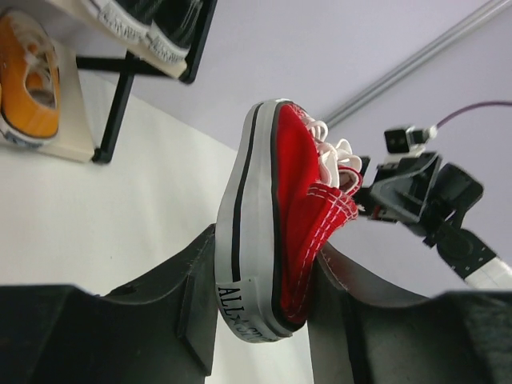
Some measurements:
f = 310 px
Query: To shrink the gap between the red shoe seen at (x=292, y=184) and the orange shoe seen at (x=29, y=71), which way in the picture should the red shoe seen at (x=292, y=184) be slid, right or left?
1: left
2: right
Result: 1
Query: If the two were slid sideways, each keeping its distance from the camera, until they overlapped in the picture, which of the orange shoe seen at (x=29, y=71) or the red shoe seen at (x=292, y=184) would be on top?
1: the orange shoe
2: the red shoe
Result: 2
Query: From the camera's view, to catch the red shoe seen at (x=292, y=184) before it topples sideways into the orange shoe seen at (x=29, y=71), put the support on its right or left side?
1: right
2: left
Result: 2
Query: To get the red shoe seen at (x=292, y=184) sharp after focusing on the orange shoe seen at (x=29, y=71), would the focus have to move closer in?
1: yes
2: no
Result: 1
